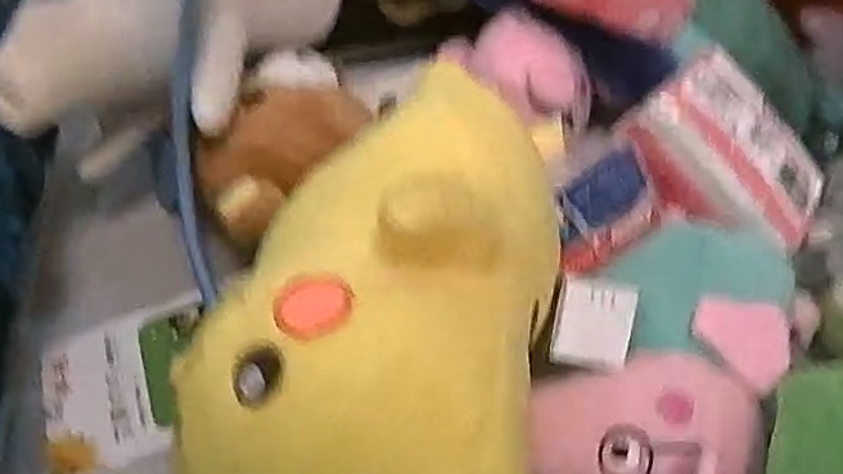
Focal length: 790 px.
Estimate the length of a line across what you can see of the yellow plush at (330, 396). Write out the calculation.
True span ≈ 11.9 cm
Endpoints: (171, 379), (529, 419)
Span in pixels = √((529 - 171)² + (419 - 379)²) = 360 px
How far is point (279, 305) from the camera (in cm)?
24.5
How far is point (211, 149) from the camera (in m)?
0.404
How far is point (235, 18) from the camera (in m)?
0.397
